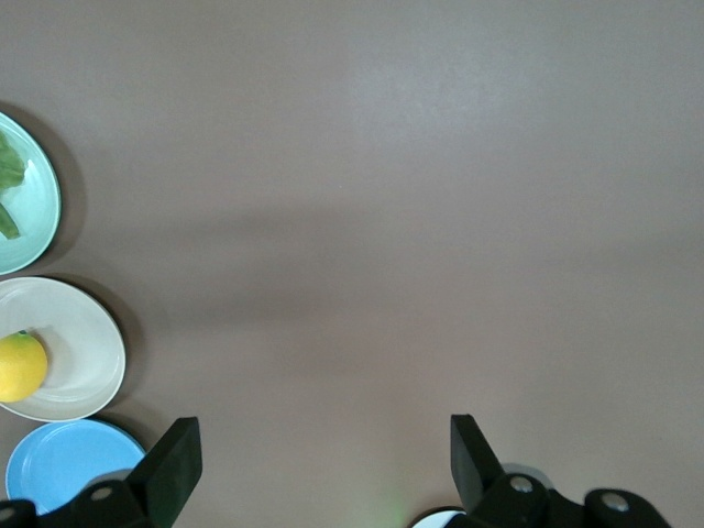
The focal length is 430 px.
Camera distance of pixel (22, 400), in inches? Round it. 21 inches
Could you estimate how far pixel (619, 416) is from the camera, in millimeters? 590 millimeters
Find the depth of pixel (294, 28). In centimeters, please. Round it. 46 centimeters
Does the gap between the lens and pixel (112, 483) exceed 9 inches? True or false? False
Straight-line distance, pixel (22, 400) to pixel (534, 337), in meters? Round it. 0.67 meters
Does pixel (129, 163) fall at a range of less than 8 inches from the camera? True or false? False
